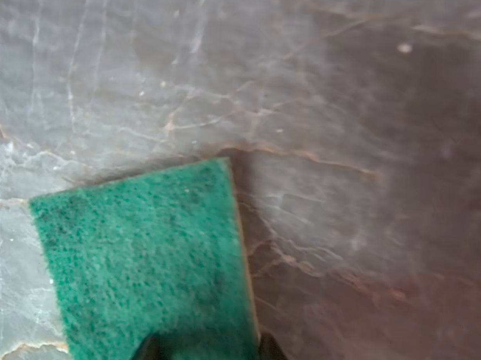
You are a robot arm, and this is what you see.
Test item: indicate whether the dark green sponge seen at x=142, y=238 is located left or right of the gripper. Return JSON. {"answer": "left"}
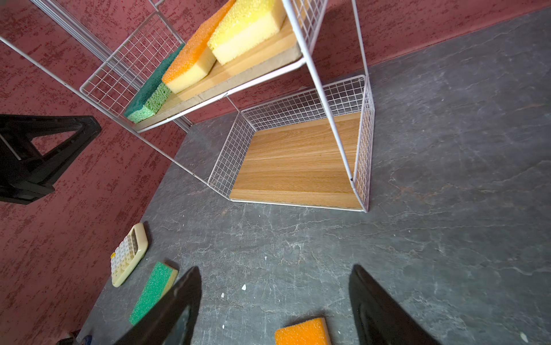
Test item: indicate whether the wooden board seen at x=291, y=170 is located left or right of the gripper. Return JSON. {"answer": "right"}
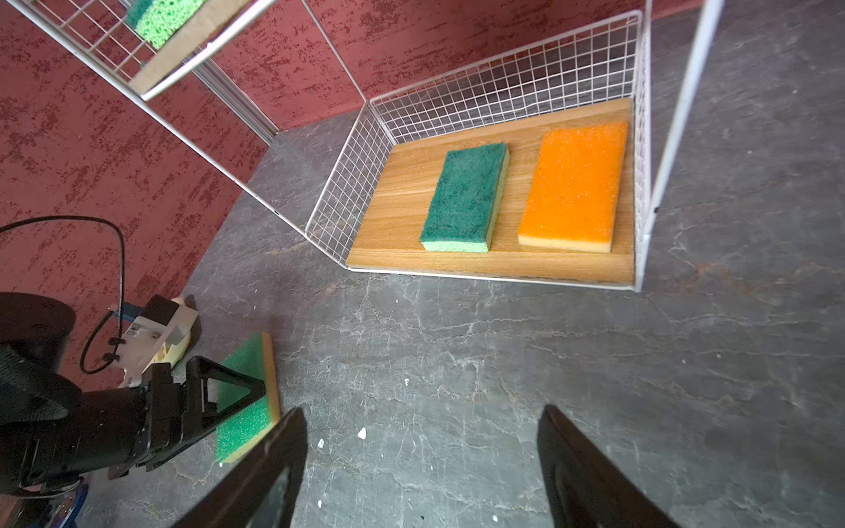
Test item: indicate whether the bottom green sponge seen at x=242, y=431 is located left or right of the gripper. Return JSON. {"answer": "left"}
